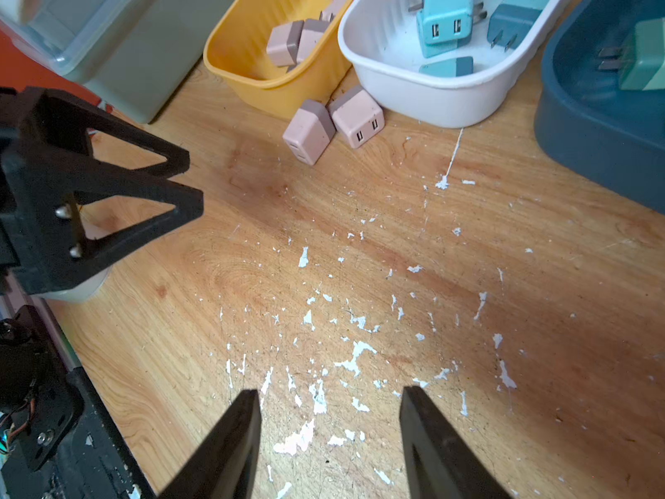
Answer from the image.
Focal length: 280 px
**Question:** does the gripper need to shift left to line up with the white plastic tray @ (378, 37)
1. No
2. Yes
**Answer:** 1

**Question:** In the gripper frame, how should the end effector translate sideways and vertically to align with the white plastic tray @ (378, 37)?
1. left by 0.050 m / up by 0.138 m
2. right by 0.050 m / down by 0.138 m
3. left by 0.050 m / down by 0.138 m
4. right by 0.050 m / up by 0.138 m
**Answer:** 4

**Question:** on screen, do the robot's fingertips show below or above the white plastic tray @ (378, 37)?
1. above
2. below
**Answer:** 2

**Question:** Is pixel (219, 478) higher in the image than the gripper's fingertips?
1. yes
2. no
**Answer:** 2

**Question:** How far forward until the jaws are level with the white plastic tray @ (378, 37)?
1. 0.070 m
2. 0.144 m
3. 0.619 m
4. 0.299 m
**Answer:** 4

